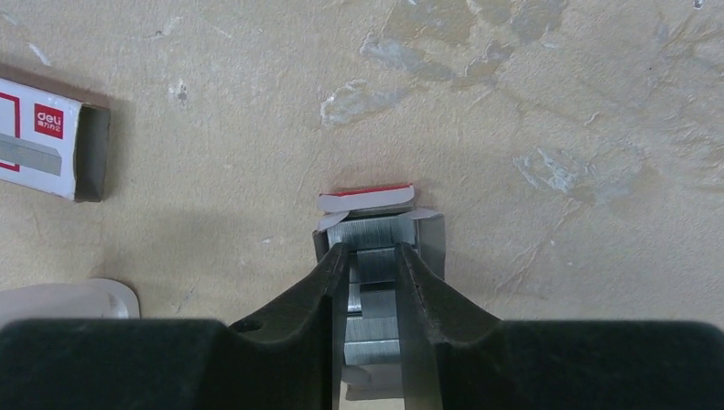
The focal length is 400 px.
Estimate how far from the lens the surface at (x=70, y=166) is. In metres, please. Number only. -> 0.143
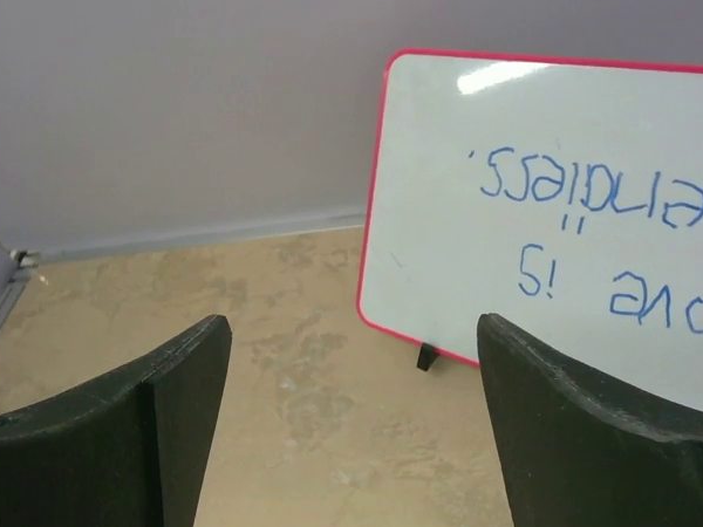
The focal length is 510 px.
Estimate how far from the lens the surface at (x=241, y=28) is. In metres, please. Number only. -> 0.545
